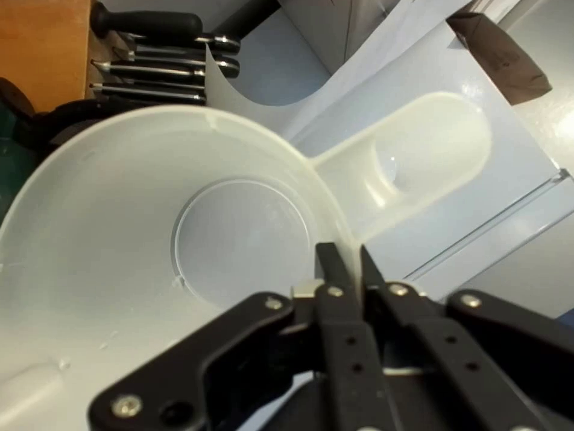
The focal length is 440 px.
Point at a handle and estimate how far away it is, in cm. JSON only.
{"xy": [167, 25], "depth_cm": 44.5}
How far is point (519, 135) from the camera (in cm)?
105.6
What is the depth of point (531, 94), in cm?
114.4
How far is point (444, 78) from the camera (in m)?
1.055
